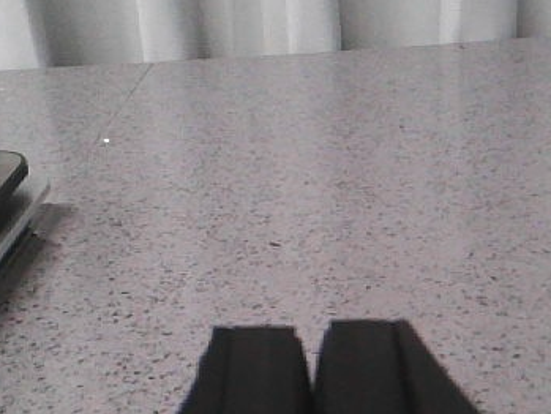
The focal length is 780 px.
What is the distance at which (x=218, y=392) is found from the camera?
9.0 centimetres

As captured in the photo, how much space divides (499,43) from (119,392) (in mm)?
510

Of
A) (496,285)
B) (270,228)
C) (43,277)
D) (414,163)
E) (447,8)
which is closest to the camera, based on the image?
(496,285)

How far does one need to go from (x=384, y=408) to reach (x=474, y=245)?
272 mm

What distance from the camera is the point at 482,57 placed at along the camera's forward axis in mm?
631

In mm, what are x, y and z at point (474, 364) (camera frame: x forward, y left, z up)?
(274, -70, -55)

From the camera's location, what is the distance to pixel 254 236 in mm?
375

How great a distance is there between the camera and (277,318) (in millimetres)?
309

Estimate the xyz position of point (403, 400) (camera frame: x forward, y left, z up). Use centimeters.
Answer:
(8.9, -1.4, -2.2)

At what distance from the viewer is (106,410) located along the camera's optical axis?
268 mm

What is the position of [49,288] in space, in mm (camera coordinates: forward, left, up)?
(345, 98, -35)

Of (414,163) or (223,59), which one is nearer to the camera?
(414,163)

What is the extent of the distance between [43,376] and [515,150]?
28.9 cm

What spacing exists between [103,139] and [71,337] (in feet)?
0.757

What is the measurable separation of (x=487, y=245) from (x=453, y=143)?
0.129m

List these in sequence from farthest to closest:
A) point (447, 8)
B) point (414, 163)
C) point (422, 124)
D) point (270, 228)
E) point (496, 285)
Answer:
point (447, 8) > point (422, 124) > point (414, 163) > point (270, 228) > point (496, 285)

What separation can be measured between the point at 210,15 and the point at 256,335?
0.632 m

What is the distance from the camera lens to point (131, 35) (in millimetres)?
714

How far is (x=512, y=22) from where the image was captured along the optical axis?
2.261ft

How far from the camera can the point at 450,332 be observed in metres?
0.291

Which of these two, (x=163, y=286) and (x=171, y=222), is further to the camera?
(x=171, y=222)

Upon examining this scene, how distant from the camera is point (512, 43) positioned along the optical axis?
2.184ft

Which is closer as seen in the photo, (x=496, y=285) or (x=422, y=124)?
(x=496, y=285)
